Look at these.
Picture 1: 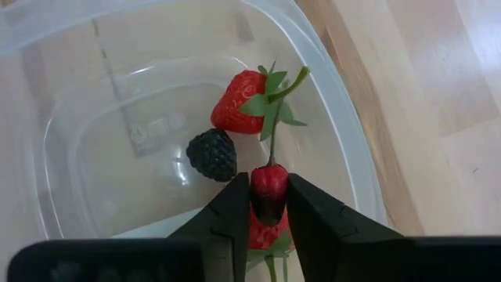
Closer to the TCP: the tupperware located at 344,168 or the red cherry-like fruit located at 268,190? the red cherry-like fruit
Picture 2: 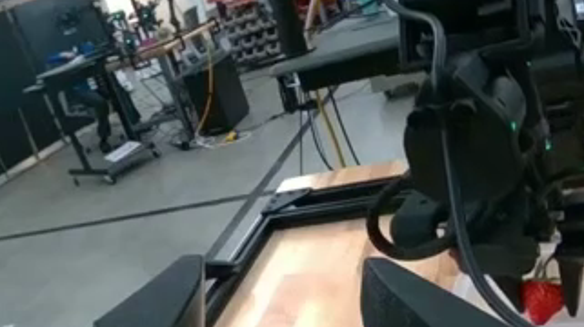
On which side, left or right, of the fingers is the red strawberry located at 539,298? right
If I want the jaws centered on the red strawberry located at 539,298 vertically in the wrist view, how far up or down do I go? 150 mm down
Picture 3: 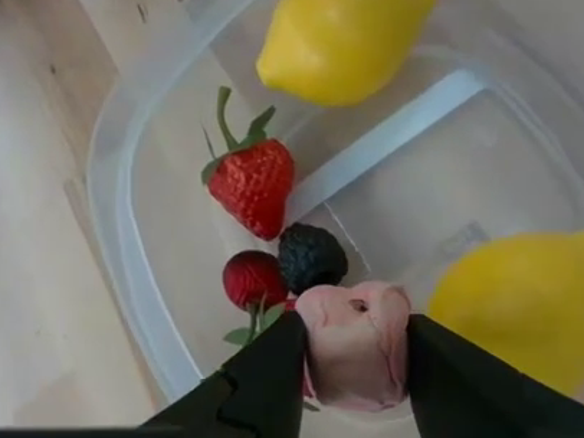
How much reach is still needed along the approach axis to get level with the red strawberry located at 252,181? roughly 63 mm
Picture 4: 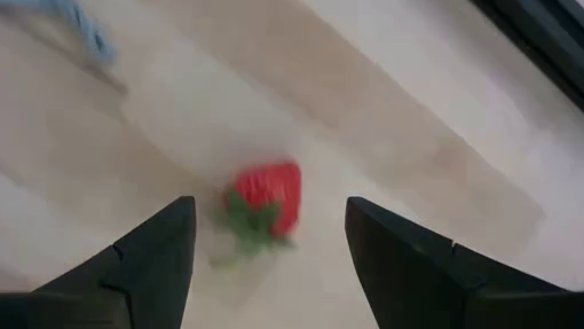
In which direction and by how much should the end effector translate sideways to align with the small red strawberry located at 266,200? 1 mm to the left
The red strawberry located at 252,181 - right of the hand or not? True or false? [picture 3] false
